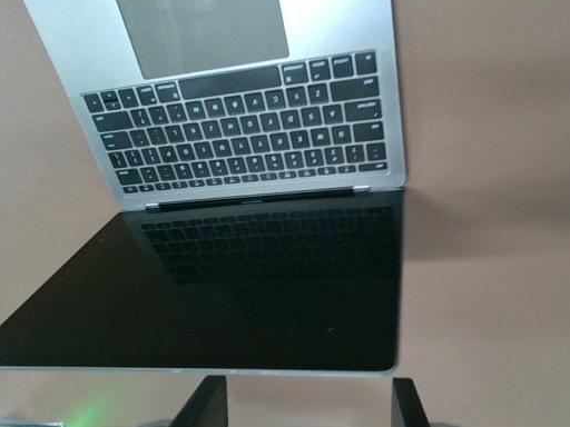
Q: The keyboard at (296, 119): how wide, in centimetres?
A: Around 9.9cm, I'd say.
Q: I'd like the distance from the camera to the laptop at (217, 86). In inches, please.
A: It's roughly 14.6in from the lens.
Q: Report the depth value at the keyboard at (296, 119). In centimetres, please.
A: It's 37.4cm away.
